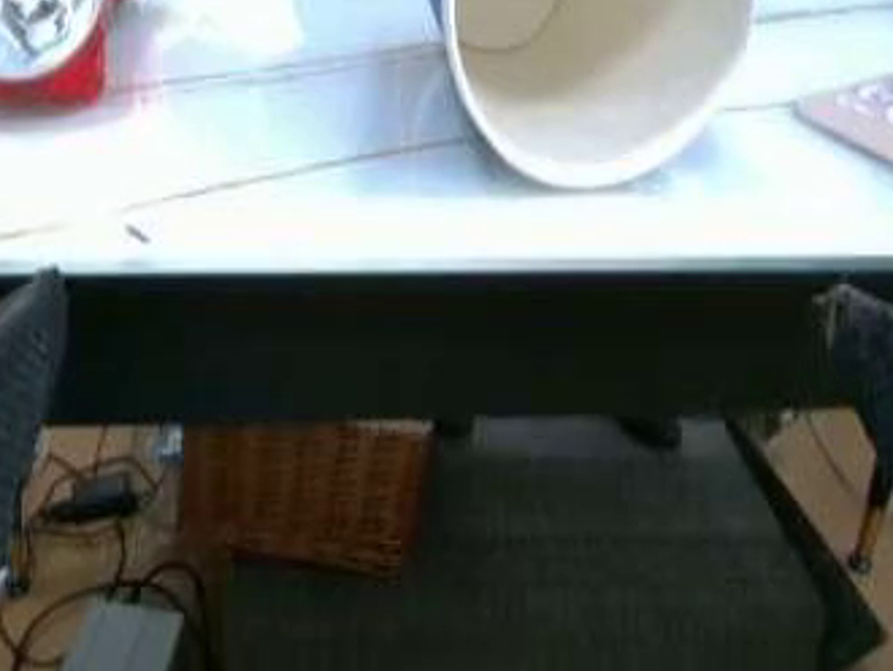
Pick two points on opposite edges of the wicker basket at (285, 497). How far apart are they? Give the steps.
Real span ≈ 29.6 cm
Edges: (182, 497), (420, 497)
Apparent span = 420 - 182 = 238 px
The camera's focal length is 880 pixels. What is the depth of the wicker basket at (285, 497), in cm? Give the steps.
Depth = focal length · real span / apparent span = 880 · 29.6 / 238 = 109.4 cm
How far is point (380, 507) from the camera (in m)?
1.09
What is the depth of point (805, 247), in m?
0.24
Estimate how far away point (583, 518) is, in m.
1.23
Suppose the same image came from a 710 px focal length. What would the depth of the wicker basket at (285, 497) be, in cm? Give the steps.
Depth = focal length · real span / apparent span = 710 · 29.6 / 238 = 88.3 cm
